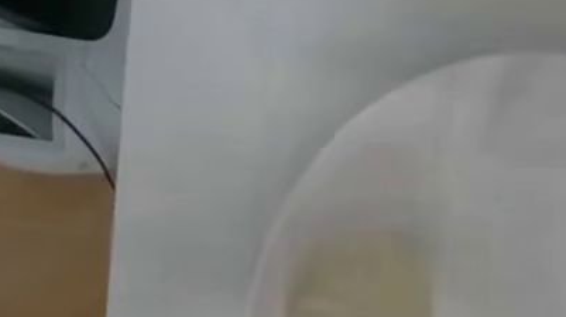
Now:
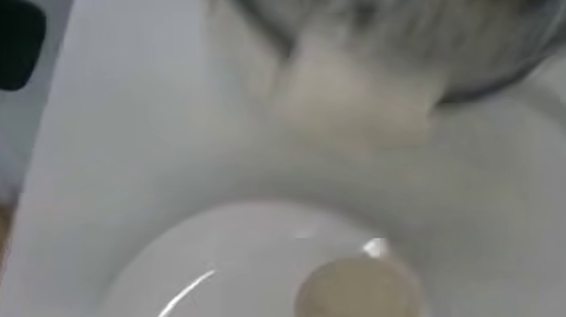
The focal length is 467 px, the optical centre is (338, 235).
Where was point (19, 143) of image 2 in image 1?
[112, 98]
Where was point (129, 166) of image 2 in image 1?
[263, 51]
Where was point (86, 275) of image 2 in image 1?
[225, 219]
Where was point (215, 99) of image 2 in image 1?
out of view
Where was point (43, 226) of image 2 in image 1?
[157, 154]
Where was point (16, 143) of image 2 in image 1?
[109, 98]
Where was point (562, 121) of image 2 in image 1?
out of view
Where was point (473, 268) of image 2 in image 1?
out of view
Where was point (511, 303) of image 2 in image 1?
out of view
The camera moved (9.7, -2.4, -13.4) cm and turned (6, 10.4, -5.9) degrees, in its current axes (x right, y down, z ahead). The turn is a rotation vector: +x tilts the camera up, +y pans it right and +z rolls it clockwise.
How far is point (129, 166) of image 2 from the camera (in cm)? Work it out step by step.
Match in image 1: (263, 51)
Lens distortion: small
Corrected for the turn = (263, 51) rotated by (-6, -10.4, 5.9) degrees = (194, 88)
Parallax in y = 88 - 166 = -78 px
Pixels from centre = 88 - 235 = -147 px
Depth = (focal length * move down - pixels from centre * move ahead) / parallax = (467 * (-2.4) - (-147) * (-13.4)) / (-78) = (-1120.8 - 1969.8) / (-78) = -3090.6 / (-78) = 39.6 cm
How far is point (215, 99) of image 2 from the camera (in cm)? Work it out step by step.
Match in image 1: out of view, so can't triangulate
Estimated depth ≈ 40.9 cm
